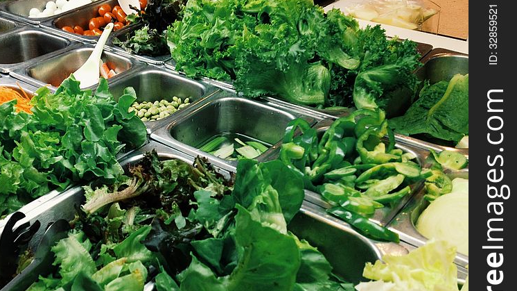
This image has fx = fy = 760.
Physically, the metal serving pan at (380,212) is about 17.4 centimetres in length.
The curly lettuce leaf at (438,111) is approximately 9.7 centimetres in width.
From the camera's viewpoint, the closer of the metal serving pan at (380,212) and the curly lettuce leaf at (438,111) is the metal serving pan.
